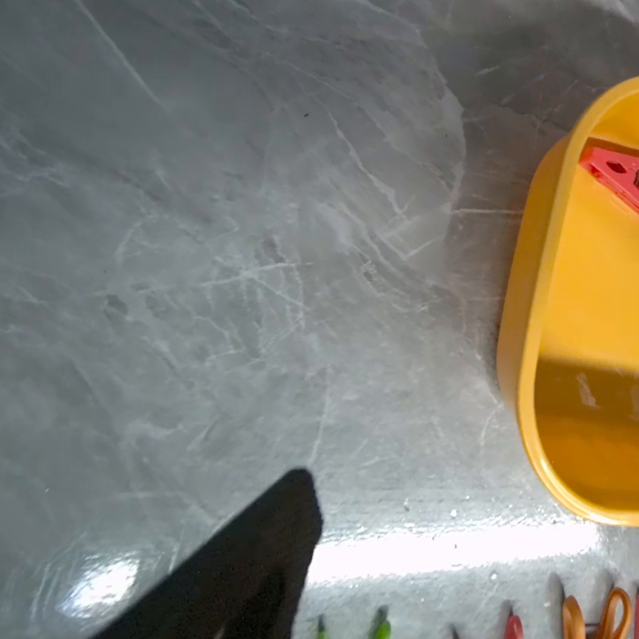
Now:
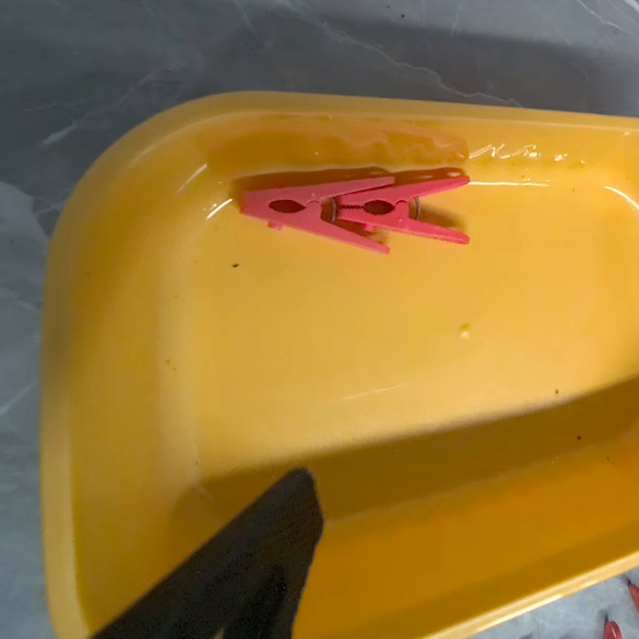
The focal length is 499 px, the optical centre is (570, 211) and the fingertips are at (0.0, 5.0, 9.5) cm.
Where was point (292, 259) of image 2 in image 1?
[602, 208]
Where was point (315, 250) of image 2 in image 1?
[616, 206]
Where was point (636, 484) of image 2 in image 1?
out of view
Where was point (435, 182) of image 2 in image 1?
out of view
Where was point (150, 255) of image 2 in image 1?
[562, 179]
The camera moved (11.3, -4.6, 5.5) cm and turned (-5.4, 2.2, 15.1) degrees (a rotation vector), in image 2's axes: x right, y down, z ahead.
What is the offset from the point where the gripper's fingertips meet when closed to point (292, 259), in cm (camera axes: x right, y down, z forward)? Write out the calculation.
Match in image 1: (602, 208)
Lens distortion: small
Corrected for the turn = (602, 208) rotated by (5.4, -2.2, -15.1) degrees = (575, 156)
Parallax in x = 575 - 292 = 283 px
Pixels from centre = 575 - 570 = 5 px
Depth = (focal length * move right - pixels from centre * move ahead) / parallax = (499 * 11.3 - 5 * 5.5) / 283 = (5638.7 - 27.5) / 283 = 5611.2 / 283 = 19.8 cm
Right of the camera = (x - centre x) * depth / focal length = (292 - 570) * 19.8 / 499 = -11.0 cm
Down from the camera = (y - centre y) * depth / focal length = (259 - 211) * 19.8 / 499 = 1.9 cm
From the fingertips = (right, down, depth) - fingertips = (-11.0, 1.9, 19.8) - (0.0, 5.0, 9.5) = (-11.0, -3.1, 10.3) cm
If I closed now, would that point be between the fingertips? no
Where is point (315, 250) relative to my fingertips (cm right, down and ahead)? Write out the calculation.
Match in image 1: (616, 206)
Lens distortion: small
Corrected for the turn = (616, 206) rotated by (5.4, -2.2, -15.1) degrees = (588, 150)
Parallax in x = 588 - 315 = 273 px
Pixels from centre = 588 - 570 = 18 px
Depth = (focal length * move right - pixels from centre * move ahead) / parallax = (499 * 11.3 - 18 * 5.5) / 273 = (5638.7 - 99) / 273 = 5539.7 / 273 = 20.3 cm
Right of the camera = (x - centre x) * depth / focal length = (315 - 570) * 20.3 / 499 = -10.4 cm
Down from the camera = (y - centre y) * depth / focal length = (250 - 211) * 20.3 / 499 = 1.6 cm
From the fingertips = (right, down, depth) - fingertips = (-10.4, 1.6, 20.3) - (0.0, 5.0, 9.5) = (-10.4, -3.4, 10.8) cm
If I closed now, would that point be between the fingertips? no
